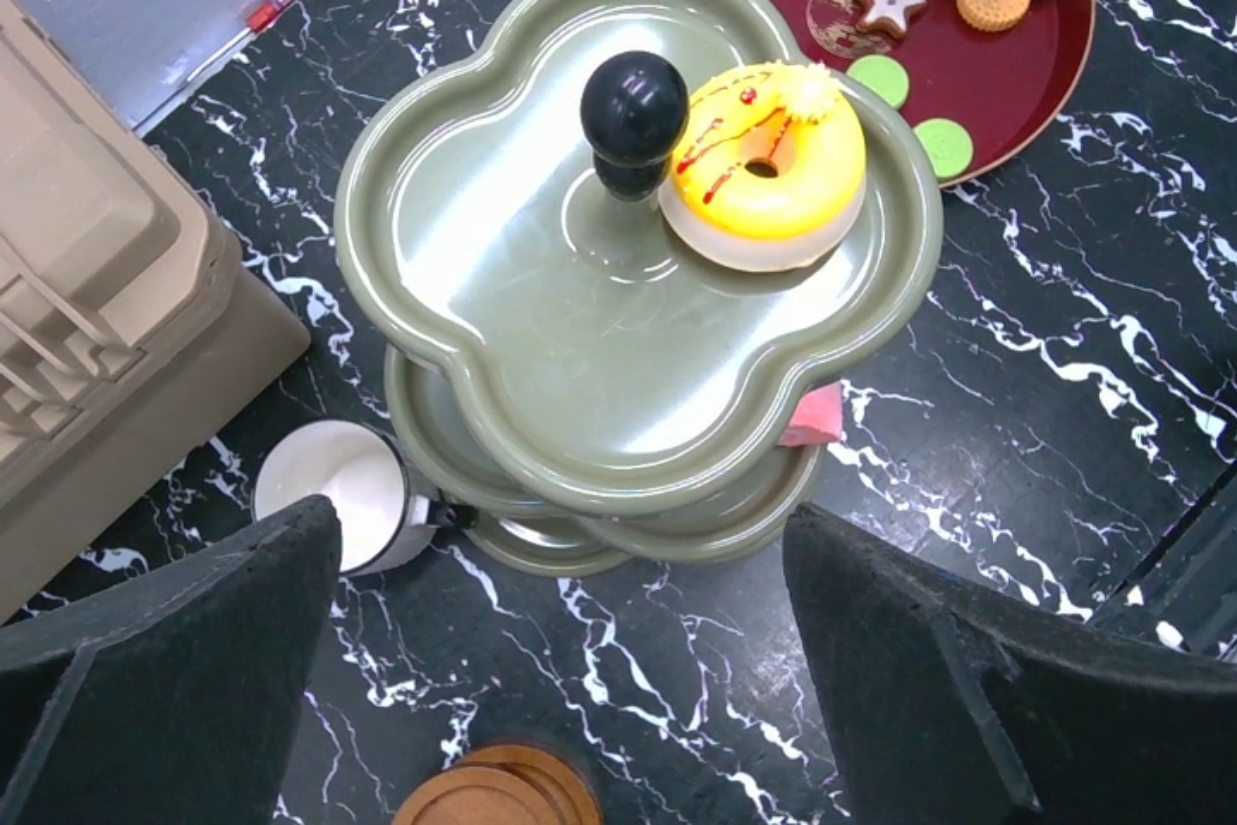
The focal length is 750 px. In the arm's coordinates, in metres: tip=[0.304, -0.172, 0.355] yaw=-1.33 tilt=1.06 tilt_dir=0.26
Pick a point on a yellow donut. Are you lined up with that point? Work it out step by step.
Yellow donut: at (768, 158)
Spot straight below the gripper: (585, 541)
Gap right in the picture ≈ 0.062 m
Gap up in the picture ≈ 0.115 m
Picture right, in the arm's axes = (cos(yaw), sin(yaw)) = (cos(-1.33), sin(-1.33)) = (0.238, -0.971)
Picture up, in the arm's axes = (-sin(yaw), cos(yaw)) = (0.971, 0.238)
Move = gap right × picture right + gap up × picture up = 0.062 × (0.238, -0.971) + 0.115 × (0.971, 0.238) = (0.126, -0.033) m
Goal = tip + move = (0.304, -0.172) + (0.126, -0.033) = (0.430, -0.205) m
Distance to move = √(0.126² + (-0.033)²) = 0.130 m
Lined up (within 0.02 m)? 0.130 ≥ 0.02, so no
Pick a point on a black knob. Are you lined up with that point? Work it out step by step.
Black knob: at (636, 95)
Spot straight below the gripper: (585, 541)
Gap right in the picture ≈ 0.018 m
Gap up in the picture ≈ 0.105 m
Picture right, in the arm's axes = (cos(yaw), sin(yaw)) = (cos(-1.33), sin(-1.33)) = (0.238, -0.971)
Picture up, in the arm's axes = (-sin(yaw), cos(yaw)) = (0.971, 0.238)
Move = gap right × picture right + gap up × picture up = 0.018 × (0.238, -0.971) + 0.105 × (0.971, 0.238) = (0.106, 0.008) m
Goal = tip + move = (0.304, -0.172) + (0.106, 0.008) = (0.410, -0.164) m
Distance to move = √(0.106² + 0.008²) = 0.106 m
Lined up (within 0.02 m)? 0.106 ≥ 0.02, so no
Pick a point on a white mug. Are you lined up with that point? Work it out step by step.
White mug: at (339, 463)
Spot straight below the gripper: (585, 541)
Gap right in the picture ≈ -0.133 m
Gap up in the picture ≈ 0.040 m
Picture right, in the arm's axes = (cos(yaw), sin(yaw)) = (cos(-1.33), sin(-1.33)) = (0.238, -0.971)
Picture up, in the arm's axes = (-sin(yaw), cos(yaw)) = (0.971, 0.238)
Move = gap right × picture right + gap up × picture up = -0.133 × (0.238, -0.971) + 0.040 × (0.971, 0.238) = (0.007, 0.139) m
Goal = tip + move = (0.304, -0.172) + (0.007, 0.139) = (0.311, -0.033) m
Distance to move = √(0.007² + 0.139²) = 0.139 m
Lined up (within 0.02 m)? 0.139 ≥ 0.02, so no
